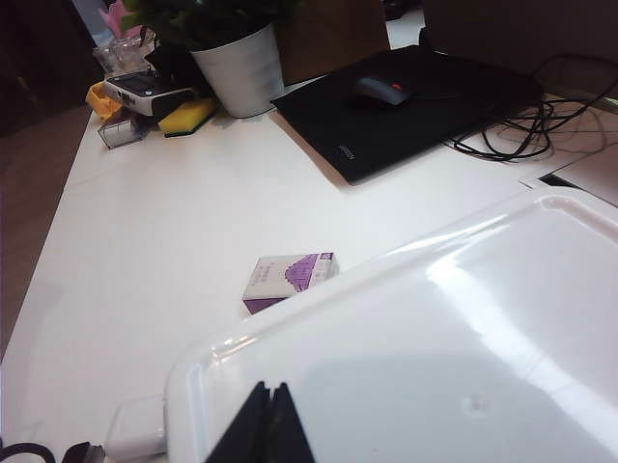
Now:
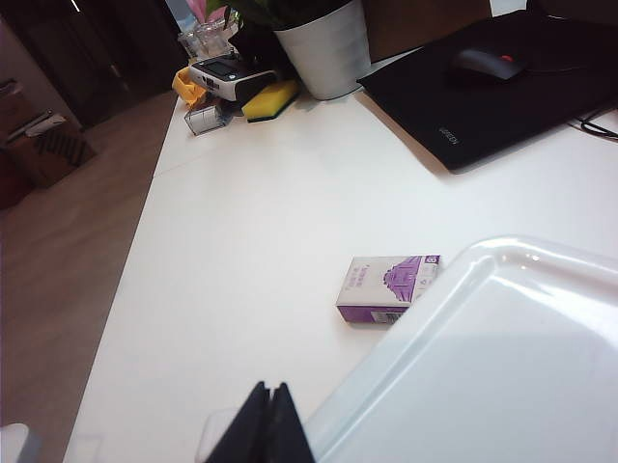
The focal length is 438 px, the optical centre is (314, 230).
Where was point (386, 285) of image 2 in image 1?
[287, 279]
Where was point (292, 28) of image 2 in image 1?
[207, 49]
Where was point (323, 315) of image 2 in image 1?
[231, 310]
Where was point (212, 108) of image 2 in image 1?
[128, 122]
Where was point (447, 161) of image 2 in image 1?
[346, 174]
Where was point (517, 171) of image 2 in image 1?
[402, 182]
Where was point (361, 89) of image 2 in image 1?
[275, 109]
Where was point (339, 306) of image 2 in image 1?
[245, 300]
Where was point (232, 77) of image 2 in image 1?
[148, 93]
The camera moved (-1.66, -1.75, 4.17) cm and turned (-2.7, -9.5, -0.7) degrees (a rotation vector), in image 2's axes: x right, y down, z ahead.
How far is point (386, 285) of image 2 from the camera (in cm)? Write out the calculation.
Same point in image 1: (287, 279)
Lens distortion: small
Without the rotation = (287, 279) rotated by (2.7, 9.5, 0.7) degrees = (359, 258)
Shift in x = 359 − 386 = -27 px
Pixels from centre = 359 − 314 = 45 px
Depth = (focal length × move right − pixels from centre × move ahead) / shift = (438 × (-1.66) − 45 × 4.17) / (-27) = (-727.08 − 187.65) / (-27) = -914.73 / (-27) = 33.9 cm
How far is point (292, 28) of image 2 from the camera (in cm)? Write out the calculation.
Same point in image 1: (207, 49)
Lens distortion: small
Without the rotation = (207, 49) rotated by (2.7, 9.5, 0.7) degrees = (283, 29)
Shift in x = 283 − 292 = -9 px, too small to triangulate
Depth by eye ≈ 70.1 cm
